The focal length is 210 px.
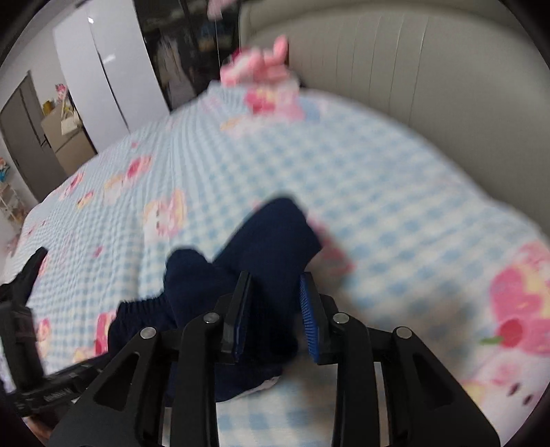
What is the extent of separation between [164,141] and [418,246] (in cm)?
79.1

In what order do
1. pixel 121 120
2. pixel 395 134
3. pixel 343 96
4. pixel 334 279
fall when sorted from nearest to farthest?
1. pixel 334 279
2. pixel 395 134
3. pixel 343 96
4. pixel 121 120

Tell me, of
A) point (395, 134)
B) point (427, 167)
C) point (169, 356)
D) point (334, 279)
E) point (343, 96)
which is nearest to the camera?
point (169, 356)

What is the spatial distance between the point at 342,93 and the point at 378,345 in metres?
0.476

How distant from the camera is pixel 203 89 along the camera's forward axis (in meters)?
1.465

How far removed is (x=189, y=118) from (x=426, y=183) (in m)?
0.730

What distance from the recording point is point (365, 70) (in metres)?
0.306

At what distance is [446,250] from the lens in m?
0.139

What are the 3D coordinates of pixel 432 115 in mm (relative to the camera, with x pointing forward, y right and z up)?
(227, 246, 170)

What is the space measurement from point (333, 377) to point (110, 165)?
102.8 centimetres

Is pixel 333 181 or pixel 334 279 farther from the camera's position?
pixel 333 181

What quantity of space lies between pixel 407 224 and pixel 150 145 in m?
0.857

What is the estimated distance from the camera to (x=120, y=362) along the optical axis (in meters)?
0.046

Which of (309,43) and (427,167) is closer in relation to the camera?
(427,167)

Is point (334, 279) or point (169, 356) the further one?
point (334, 279)

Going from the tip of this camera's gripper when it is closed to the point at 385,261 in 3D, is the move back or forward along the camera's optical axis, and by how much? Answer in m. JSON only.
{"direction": "forward", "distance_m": 0.034}

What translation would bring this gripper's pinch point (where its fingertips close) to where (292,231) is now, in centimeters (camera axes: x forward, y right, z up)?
(0.8, 1.1, 3.2)

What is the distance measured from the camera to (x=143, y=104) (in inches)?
51.23

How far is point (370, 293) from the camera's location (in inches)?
5.91

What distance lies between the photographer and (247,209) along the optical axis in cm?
28.7

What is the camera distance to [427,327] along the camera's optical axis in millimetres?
112

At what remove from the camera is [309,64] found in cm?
44.0

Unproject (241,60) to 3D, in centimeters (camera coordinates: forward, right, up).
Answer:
(50.9, -10.2, 50.8)

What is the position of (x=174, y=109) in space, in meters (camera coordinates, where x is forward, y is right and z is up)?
(1.472, -0.850, 0.979)

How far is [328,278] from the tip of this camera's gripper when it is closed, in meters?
0.076

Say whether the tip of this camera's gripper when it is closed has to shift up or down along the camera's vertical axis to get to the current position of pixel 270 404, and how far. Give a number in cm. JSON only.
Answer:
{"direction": "down", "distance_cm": 9.9}

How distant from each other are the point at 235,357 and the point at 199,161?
42.3 cm
